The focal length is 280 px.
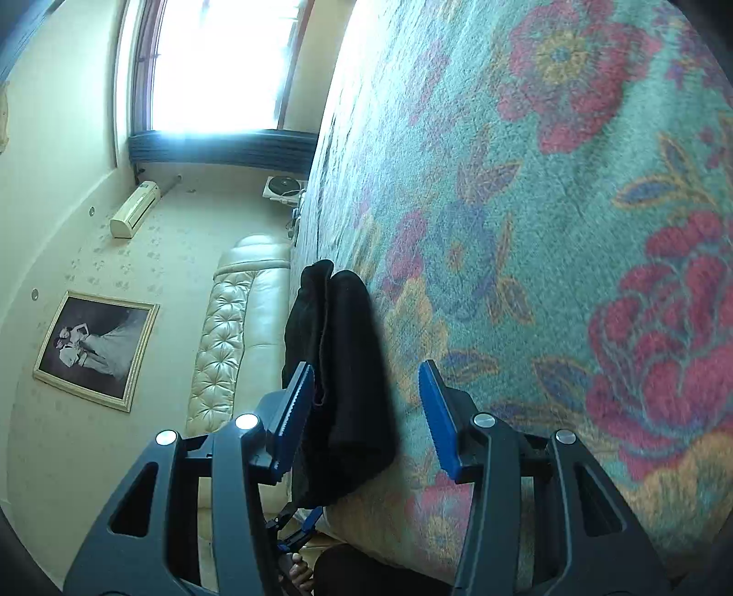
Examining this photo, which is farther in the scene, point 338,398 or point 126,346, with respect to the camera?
point 126,346

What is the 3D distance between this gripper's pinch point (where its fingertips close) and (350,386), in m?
0.064

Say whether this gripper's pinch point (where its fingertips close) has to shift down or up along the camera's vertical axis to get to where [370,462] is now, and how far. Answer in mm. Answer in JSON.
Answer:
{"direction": "down", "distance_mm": 78}

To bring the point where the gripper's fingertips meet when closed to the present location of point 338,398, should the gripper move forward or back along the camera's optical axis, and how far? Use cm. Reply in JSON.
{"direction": "forward", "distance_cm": 5.8}

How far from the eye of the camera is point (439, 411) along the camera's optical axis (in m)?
0.087

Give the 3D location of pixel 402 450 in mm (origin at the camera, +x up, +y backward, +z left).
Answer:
(-99, -163, -23)

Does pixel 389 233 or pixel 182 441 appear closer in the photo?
pixel 182 441

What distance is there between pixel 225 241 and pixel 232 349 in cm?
125.0

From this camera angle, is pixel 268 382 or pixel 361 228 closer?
pixel 361 228

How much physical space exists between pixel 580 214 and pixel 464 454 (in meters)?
0.078

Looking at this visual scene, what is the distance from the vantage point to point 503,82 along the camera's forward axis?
3.54 inches

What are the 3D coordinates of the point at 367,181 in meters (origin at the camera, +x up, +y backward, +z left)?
(0.132, -0.308, -0.001)

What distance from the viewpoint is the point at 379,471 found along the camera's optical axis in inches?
7.19

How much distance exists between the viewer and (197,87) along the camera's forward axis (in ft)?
7.047

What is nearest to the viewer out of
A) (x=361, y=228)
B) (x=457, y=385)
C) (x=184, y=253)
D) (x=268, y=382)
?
(x=457, y=385)

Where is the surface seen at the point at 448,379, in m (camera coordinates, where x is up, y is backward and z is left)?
(-0.040, -0.128, -0.040)

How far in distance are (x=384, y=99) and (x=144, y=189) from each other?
3.370 metres

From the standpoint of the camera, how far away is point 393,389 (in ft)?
0.620

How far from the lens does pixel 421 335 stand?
0.527ft

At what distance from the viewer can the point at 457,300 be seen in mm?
129

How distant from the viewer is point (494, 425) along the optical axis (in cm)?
7.1

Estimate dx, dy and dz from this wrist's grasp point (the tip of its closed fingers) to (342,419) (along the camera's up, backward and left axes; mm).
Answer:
(-44, -43, 16)

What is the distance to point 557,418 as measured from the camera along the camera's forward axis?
0.218 ft

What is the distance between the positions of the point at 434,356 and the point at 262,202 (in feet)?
9.986

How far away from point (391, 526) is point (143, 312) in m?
2.288

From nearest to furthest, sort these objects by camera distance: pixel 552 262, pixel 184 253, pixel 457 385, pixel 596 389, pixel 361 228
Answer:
1. pixel 596 389
2. pixel 552 262
3. pixel 457 385
4. pixel 361 228
5. pixel 184 253

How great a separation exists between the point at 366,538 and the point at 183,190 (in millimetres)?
3602
